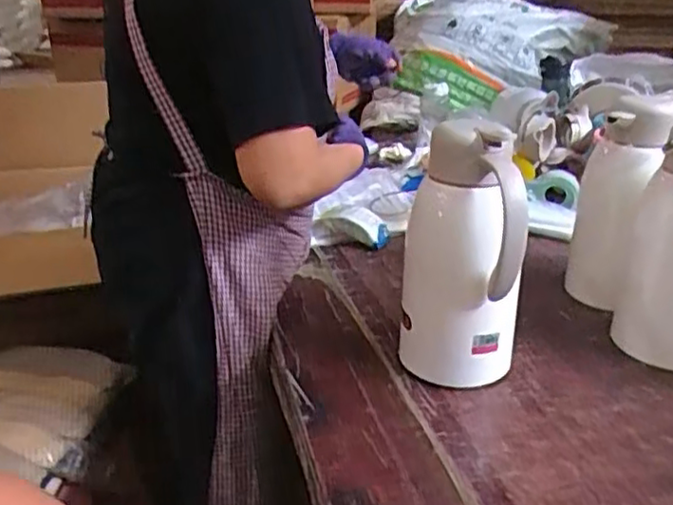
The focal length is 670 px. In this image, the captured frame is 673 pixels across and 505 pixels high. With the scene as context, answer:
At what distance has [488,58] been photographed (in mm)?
1958

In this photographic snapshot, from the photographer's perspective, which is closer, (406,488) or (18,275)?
(406,488)

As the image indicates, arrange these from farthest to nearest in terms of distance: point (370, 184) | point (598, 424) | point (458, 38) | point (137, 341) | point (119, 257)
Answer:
point (458, 38), point (370, 184), point (137, 341), point (119, 257), point (598, 424)

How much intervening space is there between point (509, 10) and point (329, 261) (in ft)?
4.198

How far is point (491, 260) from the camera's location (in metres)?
0.690

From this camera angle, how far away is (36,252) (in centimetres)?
109.5

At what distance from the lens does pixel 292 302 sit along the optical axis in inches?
35.88

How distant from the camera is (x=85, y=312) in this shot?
3.554ft

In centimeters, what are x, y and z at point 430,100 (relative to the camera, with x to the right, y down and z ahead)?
(21.4, -34.7, 152.7)

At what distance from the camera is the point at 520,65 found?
197.5cm

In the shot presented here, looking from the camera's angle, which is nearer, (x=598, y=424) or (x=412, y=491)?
(x=412, y=491)

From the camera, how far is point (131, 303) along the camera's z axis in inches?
40.80

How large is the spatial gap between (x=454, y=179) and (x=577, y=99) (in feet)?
2.796

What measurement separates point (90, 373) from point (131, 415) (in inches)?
3.80

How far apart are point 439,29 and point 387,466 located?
1531 mm

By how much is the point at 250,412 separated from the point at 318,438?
0.735 feet

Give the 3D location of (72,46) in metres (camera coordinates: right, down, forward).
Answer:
(-0.593, -0.464, 1.529)

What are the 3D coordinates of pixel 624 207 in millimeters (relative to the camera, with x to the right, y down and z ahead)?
(380, -60, 878)

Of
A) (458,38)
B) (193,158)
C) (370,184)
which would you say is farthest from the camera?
(458,38)

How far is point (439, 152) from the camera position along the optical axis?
2.267 feet

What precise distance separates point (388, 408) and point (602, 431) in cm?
22.5

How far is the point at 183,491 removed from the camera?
1177 millimetres
